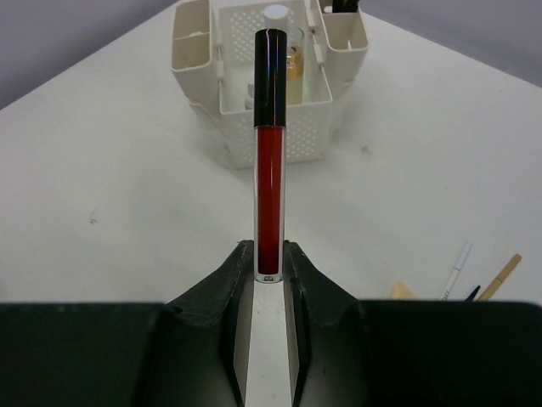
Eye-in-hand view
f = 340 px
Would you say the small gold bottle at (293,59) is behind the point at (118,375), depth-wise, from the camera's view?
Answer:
yes
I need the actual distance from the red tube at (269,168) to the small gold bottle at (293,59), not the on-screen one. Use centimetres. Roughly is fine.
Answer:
29 cm
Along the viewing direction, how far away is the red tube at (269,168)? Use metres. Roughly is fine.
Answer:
Roughly 0.14 m from the viewpoint.
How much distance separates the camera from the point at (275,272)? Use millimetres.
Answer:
It's 140 mm away.
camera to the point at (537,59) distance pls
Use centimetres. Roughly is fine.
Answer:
I'd estimate 50 cm.
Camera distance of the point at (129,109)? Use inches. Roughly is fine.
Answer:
Around 20 in.
